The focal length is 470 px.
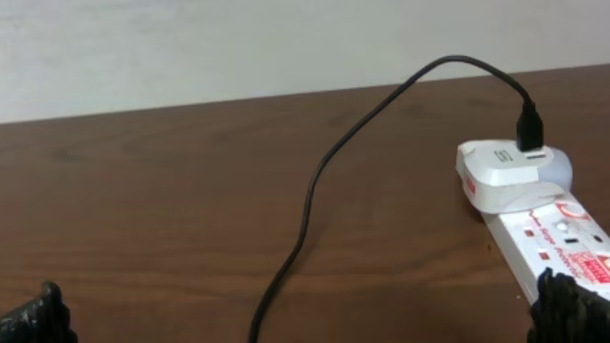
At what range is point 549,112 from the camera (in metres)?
0.502

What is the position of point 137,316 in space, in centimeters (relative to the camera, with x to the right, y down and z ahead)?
(-11.8, 10.1, 32.4)

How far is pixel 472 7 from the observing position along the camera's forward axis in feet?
1.838

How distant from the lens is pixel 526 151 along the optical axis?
13.04 inches

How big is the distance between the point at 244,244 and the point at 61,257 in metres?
0.159

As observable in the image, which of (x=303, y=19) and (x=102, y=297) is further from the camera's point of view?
(x=303, y=19)

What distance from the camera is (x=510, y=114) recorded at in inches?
20.05

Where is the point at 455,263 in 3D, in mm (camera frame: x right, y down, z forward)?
(106, 65, 332)

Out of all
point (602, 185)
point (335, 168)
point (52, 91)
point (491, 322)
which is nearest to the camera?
point (491, 322)

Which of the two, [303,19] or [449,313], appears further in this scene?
[303,19]

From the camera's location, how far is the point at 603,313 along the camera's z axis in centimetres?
7.6

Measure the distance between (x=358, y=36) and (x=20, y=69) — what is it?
44.4 cm

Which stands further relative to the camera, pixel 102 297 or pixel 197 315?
pixel 102 297

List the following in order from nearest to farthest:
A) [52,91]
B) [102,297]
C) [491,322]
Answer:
[491,322], [102,297], [52,91]

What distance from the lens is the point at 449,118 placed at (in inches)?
20.30

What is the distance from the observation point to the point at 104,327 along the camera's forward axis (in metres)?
0.318

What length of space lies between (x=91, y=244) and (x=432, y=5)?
45.8 cm

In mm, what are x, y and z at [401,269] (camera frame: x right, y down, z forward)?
(68, 69, 334)

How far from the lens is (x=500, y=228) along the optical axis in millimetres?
331

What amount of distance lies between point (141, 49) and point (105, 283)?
1.112 feet

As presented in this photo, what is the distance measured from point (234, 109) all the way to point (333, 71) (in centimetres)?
13.8

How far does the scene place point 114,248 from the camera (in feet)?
1.282

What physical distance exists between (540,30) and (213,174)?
1.423 ft
